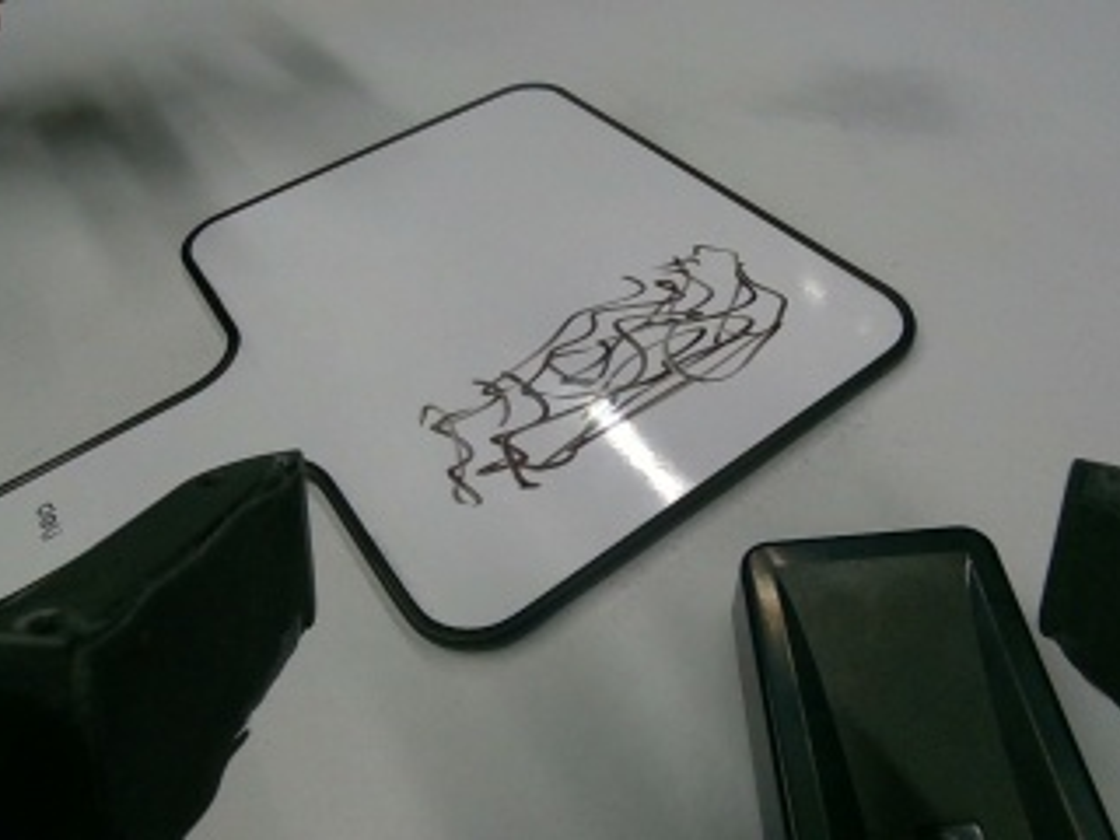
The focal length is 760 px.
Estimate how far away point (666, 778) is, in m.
0.15
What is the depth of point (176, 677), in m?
0.06
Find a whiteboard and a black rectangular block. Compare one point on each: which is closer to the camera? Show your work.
Whiteboard: pixel (523, 299), depth ≈ 23.7 cm
Black rectangular block: pixel (908, 684), depth ≈ 13.1 cm
Comparison: 13.1 < 23.7
Answer: black rectangular block
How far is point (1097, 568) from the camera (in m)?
0.08
